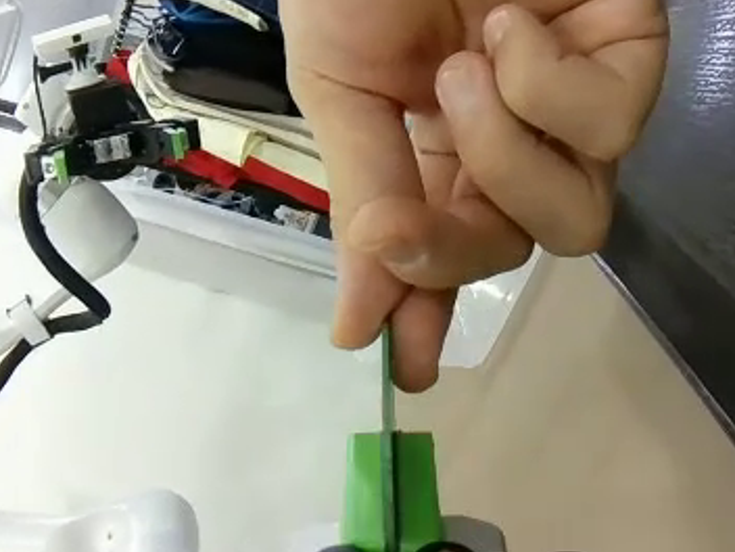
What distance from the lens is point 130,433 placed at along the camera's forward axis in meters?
1.935

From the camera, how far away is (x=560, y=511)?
43.0 cm

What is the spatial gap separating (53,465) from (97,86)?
1.634m

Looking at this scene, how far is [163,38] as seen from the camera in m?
1.748

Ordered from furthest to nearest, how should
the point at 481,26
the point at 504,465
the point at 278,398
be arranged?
the point at 278,398 → the point at 504,465 → the point at 481,26

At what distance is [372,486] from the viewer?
0.479 feet

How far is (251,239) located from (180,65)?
1.873 ft

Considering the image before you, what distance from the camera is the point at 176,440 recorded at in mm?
1945

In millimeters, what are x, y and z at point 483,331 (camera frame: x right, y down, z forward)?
(92, 44, 592)

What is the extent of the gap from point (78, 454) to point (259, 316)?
676 mm

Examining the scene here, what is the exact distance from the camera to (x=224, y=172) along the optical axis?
6.433 feet

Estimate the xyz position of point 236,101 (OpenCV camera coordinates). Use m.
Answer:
(-0.317, -0.421, 1.774)

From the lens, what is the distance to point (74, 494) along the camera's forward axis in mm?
2001

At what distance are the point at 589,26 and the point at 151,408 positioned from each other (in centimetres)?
190.3

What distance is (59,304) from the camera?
787 mm

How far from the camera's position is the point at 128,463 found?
1965mm

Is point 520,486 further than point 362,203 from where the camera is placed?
Yes

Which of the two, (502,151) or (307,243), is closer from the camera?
(502,151)

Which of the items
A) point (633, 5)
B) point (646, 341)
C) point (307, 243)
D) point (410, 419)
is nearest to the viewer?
point (633, 5)

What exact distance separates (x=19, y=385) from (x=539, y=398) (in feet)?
5.723

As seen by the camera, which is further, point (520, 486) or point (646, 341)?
point (520, 486)

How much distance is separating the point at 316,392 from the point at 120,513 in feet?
3.631

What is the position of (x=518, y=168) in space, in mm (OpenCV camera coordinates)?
(34, -24, 168)
